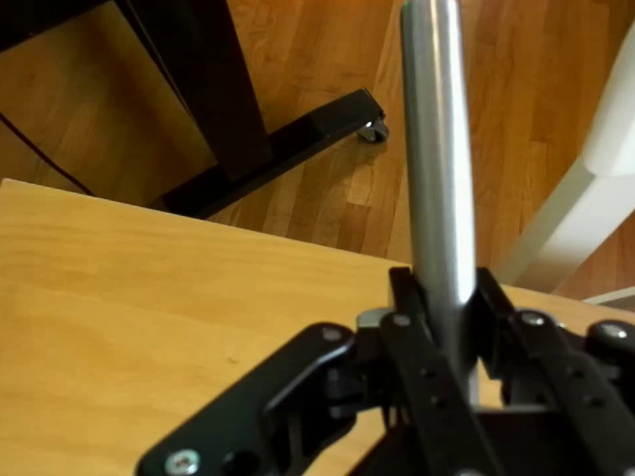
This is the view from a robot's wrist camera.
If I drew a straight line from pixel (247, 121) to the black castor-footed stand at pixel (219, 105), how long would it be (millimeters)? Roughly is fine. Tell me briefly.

Looks like 78 mm.

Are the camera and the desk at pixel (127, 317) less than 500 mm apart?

Yes

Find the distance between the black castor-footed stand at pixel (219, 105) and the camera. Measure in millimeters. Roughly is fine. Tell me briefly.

Roughly 734 mm from the viewpoint.

